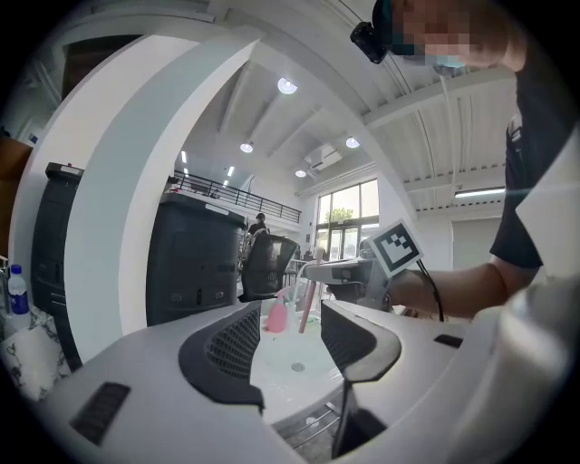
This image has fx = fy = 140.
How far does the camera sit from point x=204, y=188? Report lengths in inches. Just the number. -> 204.5
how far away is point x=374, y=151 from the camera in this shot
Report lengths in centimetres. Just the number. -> 159.7
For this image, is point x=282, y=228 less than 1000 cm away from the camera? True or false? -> true
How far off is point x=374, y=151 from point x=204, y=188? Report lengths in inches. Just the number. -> 241.4
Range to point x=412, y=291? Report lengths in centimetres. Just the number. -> 16.5
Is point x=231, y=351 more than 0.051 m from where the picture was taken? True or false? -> true
